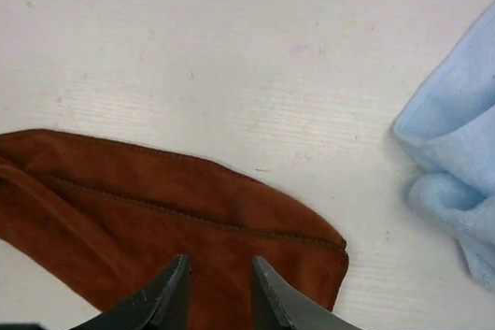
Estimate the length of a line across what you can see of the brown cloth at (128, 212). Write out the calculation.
True size ≈ 12.6 cm
Edge pixels: (81, 294), (163, 152)
Apparent size = sqrt((163 - 81)^2 + (294 - 152)^2) = 164 px
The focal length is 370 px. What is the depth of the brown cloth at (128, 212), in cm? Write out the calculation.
Depth = focal length * true size / apparent size = 370 * 12.6 / 164 = 28.4 cm
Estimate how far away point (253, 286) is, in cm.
12.7
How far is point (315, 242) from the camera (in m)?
0.249
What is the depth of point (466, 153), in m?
0.197
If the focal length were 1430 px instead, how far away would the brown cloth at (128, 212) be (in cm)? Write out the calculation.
Depth = focal length * true size / apparent size = 1430 * 12.6 / 164 = 109.9 cm
